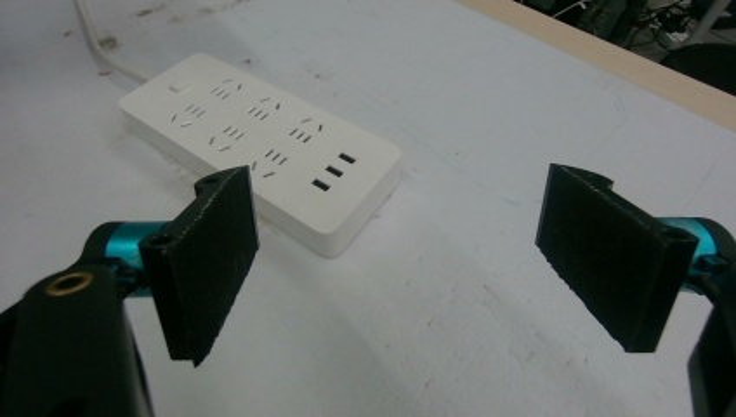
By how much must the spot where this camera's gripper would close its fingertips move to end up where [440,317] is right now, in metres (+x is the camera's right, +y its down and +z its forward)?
(0.034, 0.057, 0.108)

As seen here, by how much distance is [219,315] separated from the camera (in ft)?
0.286

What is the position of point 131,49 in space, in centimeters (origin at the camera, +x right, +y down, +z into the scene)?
(-24.4, -16.3, 38.6)

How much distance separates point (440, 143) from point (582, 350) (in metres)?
0.173

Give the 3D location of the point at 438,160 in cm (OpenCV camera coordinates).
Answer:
(5.5, -3.7, 29.3)

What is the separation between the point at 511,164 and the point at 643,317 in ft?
0.750

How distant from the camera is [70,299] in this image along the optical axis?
0.062 meters

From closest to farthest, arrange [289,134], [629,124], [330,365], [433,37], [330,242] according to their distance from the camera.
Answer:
[330,365] → [330,242] → [289,134] → [629,124] → [433,37]

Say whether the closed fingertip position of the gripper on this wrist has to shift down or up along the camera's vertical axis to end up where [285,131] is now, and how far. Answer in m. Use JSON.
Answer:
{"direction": "up", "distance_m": 0.062}

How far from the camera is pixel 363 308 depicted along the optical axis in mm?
224

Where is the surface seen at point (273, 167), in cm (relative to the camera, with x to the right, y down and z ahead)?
(-6.2, -2.7, 25.1)

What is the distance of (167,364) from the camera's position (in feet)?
0.679

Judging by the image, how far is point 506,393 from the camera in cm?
19.6

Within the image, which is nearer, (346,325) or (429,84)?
(346,325)

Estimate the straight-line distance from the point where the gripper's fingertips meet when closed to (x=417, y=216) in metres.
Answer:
0.152

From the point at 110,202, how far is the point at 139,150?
52 millimetres

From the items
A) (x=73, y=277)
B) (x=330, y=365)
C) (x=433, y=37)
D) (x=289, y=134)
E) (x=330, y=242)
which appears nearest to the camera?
(x=73, y=277)

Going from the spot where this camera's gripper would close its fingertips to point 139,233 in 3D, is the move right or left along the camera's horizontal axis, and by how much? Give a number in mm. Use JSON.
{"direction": "left", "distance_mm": 59}

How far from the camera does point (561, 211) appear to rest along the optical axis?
3.96 inches

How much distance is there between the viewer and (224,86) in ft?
0.992

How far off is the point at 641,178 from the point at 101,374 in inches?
13.25

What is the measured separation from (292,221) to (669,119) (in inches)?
12.81

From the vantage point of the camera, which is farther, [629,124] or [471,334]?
[629,124]

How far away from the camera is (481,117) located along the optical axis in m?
0.322

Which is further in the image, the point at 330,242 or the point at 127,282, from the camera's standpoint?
the point at 330,242

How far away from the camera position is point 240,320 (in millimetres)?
220

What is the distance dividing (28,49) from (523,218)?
1.650 ft
